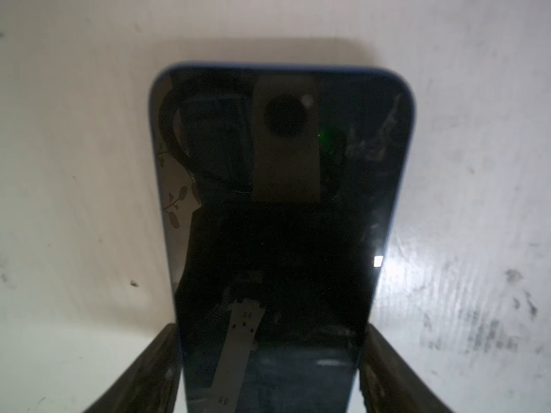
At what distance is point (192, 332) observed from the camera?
89 millimetres

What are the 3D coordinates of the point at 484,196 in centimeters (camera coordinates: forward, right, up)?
(7.9, 7.0, 0.3)

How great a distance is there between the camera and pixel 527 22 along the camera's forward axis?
6.3 cm

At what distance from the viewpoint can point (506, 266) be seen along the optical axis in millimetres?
88

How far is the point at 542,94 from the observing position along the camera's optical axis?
69 millimetres

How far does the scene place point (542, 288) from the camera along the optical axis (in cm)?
9.2

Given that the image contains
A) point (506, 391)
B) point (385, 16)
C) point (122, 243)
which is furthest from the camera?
point (506, 391)

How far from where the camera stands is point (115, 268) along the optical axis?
87 mm

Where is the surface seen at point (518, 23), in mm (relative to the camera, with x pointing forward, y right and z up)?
(63, 65, 46)

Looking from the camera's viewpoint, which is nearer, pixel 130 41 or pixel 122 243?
pixel 130 41

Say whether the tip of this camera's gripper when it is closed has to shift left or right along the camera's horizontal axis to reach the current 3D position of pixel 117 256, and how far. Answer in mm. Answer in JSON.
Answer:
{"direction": "left", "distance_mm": 57}

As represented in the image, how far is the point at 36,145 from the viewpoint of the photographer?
7.2 centimetres

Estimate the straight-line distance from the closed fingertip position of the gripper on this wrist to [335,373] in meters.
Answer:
0.030

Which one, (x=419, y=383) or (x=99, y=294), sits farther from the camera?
(x=99, y=294)

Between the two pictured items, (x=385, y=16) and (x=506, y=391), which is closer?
(x=385, y=16)

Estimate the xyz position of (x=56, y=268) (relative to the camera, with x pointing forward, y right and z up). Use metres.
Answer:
(0.087, -0.084, -0.022)

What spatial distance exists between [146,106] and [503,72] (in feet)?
0.340

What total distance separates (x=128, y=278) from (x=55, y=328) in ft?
0.144

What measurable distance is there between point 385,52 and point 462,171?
4.4 cm

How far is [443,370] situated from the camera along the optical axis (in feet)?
0.346

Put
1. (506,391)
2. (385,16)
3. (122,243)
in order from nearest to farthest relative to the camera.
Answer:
(385,16)
(122,243)
(506,391)

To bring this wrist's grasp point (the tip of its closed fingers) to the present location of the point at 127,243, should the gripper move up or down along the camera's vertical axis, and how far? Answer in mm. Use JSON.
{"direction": "up", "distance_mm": 38}

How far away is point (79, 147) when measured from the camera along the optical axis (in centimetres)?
7.3

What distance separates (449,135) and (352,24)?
43mm

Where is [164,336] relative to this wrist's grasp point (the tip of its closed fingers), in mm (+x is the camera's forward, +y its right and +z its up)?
(-12, -38, 6)

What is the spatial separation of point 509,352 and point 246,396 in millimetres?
115

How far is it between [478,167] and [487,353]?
3.18 inches
